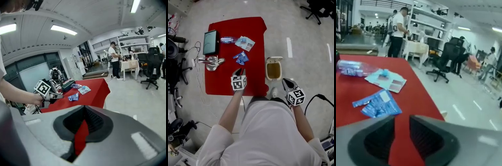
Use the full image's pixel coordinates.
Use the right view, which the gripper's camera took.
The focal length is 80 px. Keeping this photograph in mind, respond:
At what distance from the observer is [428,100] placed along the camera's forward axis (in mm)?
320

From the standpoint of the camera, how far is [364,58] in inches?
18.18

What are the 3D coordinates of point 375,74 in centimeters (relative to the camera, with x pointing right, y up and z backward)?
(-19.6, 3.5, -33.2)

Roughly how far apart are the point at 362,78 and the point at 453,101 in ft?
6.071

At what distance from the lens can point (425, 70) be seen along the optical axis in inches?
105.97

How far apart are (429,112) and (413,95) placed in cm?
8.8

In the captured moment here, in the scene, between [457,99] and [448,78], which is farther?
[448,78]

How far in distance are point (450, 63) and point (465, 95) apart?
949 millimetres

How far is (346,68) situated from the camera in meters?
0.257

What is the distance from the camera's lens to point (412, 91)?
0.337m

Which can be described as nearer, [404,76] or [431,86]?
[404,76]

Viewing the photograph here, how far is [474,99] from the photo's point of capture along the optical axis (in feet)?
7.055

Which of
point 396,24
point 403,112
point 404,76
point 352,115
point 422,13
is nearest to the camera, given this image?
point 352,115

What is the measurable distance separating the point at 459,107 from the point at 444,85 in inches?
29.46

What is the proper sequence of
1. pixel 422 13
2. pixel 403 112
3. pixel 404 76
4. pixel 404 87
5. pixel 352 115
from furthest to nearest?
pixel 422 13 > pixel 404 76 > pixel 404 87 > pixel 403 112 > pixel 352 115

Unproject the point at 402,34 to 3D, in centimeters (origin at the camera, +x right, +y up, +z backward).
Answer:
(-37.8, 127.4, -186.4)

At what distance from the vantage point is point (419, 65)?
102.45 inches

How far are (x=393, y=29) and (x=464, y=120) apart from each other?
2.498m

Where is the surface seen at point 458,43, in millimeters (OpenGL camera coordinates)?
(900, 849, -1659)

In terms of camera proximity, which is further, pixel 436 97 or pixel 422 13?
pixel 422 13

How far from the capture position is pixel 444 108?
153.3cm

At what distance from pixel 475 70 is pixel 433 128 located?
4900mm

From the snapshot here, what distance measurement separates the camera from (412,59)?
312.2 centimetres
